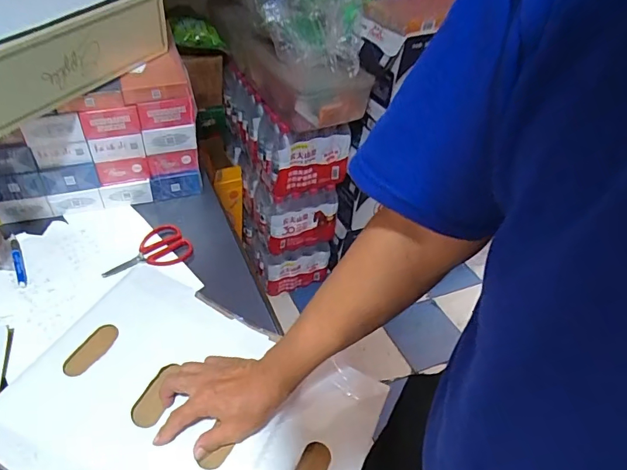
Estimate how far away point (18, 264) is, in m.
0.711
